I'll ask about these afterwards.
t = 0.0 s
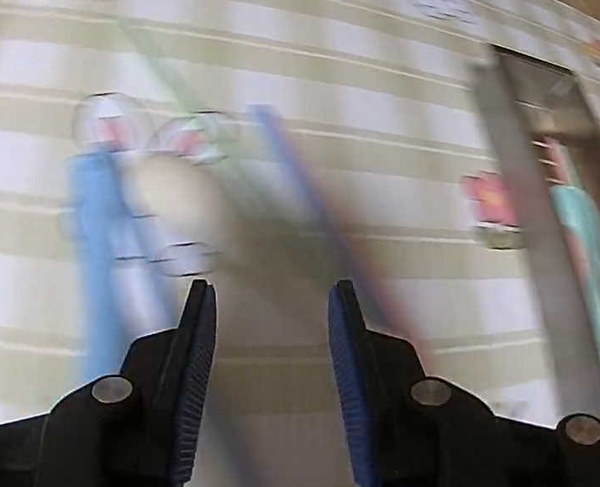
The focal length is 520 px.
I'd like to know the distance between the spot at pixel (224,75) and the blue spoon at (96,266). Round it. about 13 centimeters
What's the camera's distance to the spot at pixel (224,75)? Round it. about 27 centimeters
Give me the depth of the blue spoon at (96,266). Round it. about 20 centimeters
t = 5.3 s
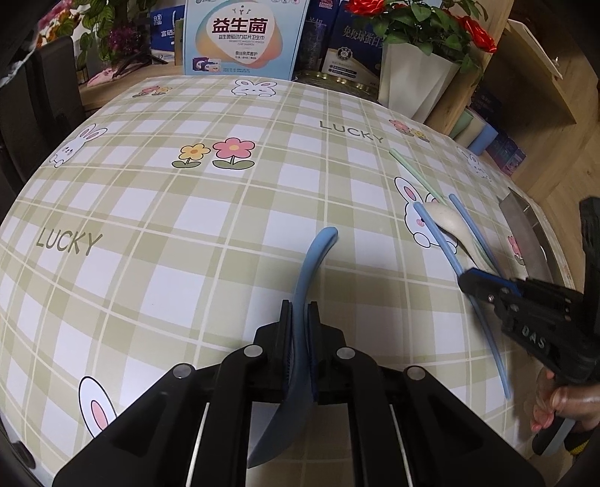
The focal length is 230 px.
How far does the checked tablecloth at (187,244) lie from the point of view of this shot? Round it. about 14 centimeters
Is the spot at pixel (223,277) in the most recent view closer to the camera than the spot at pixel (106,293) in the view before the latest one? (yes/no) yes
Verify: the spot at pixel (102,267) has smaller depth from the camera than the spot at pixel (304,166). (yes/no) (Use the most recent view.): yes
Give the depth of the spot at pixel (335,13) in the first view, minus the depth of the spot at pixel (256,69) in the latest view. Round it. -7 centimeters
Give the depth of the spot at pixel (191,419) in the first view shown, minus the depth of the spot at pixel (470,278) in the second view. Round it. -7 centimeters
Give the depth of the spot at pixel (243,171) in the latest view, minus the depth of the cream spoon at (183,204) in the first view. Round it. -4 centimeters
